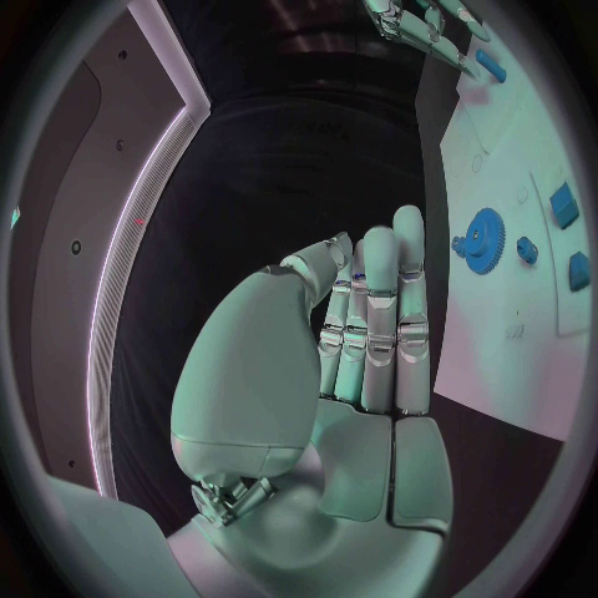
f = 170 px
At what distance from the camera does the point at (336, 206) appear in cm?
Approximately 70.8 centimeters
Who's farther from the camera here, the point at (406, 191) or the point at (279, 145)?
The point at (279, 145)
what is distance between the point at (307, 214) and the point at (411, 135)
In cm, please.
Approximately 81.2 centimeters
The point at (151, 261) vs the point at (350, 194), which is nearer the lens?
The point at (350, 194)
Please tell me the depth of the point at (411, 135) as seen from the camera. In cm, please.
Approximately 71.4 centimeters
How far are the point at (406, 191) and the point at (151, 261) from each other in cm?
Approximately 149.3 centimeters
